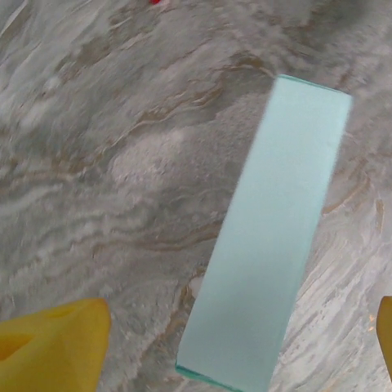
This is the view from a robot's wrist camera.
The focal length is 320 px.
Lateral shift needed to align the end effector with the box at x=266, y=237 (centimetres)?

Right: 1.1 cm.

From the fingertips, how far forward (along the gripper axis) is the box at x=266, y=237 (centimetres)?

Around 5.6 cm.

